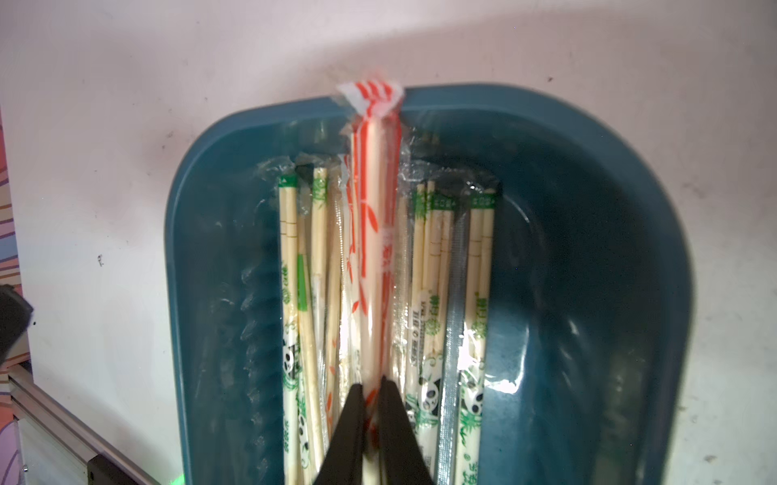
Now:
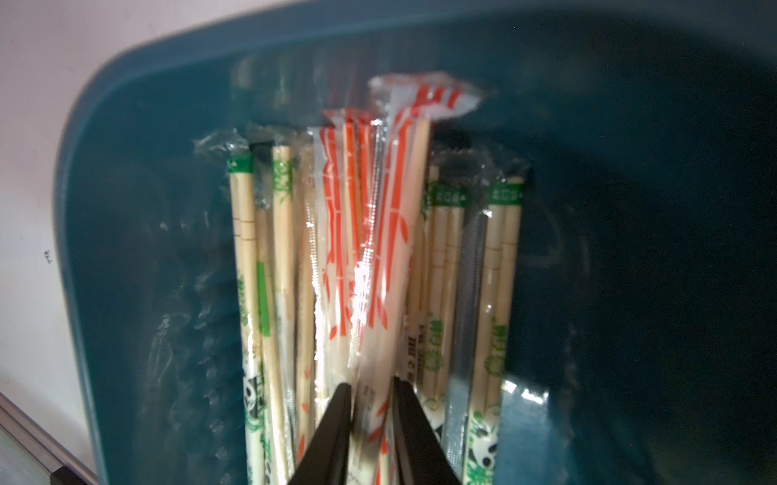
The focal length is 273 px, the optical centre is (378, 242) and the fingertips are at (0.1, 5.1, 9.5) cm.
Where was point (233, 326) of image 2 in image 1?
[270, 309]
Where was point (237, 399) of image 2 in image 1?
[273, 370]
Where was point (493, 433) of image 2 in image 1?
[479, 384]
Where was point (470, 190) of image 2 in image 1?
[458, 198]
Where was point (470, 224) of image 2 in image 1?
[458, 223]
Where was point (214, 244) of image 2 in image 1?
[258, 243]
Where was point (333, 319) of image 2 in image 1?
[354, 297]
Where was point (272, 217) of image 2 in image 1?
[310, 219]
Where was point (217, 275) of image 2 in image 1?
[260, 268]
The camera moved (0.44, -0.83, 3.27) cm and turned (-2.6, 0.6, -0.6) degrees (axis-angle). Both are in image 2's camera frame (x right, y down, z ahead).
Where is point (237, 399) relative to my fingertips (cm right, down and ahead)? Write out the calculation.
In image 1: (273, 370)
Lens distortion: small
With the camera's turn undone = (273, 370) rotated by (2.6, -0.6, 0.6) degrees = (271, 355)
Disparity in y = 355 - 399 = -44 px
Pixels from centre = 355 - 242 = 113 px
Depth = (focal length · move down - pixels from centre · move ahead) / disparity = (273 · (-0.83) - 113 · 3.27) / (-44) = (-226.59 - 369.51) / (-44) = -596.1 / (-44) = 13.5 cm
Right of the camera ≈ -6.9 cm
Down from the camera ≈ 7.2 cm
Offset = (right, down, depth) - fingertips = (-6.9, 7.2, 13.5) - (0.1, 5.1, 9.5) = (-7.0, 2.1, 4.0) cm
If I closed now, would that point be between the fingertips? no
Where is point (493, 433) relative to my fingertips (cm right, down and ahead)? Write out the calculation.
In image 1: (479, 384)
Lens distortion: small
With the camera's turn undone = (479, 384) rotated by (2.6, -0.6, 0.6) degrees = (472, 369)
Disparity in y = 369 - 433 = -64 px
Pixels from centre = 369 - 242 = 127 px
Depth = (focal length · move down - pixels from centre · move ahead) / disparity = (273 · (-0.83) - 127 · 3.27) / (-64) = (-226.59 - 415.29) / (-64) = -641.88 / (-64) = 10.0 cm
Right of the camera ≈ 4.2 cm
Down from the camera ≈ 6.6 cm
Offset = (right, down, depth) - fingertips = (4.2, 6.6, 10.0) - (0.1, 5.1, 9.5) = (4.1, 1.5, 0.5) cm
If I closed now, would that point be between the fingertips? maybe
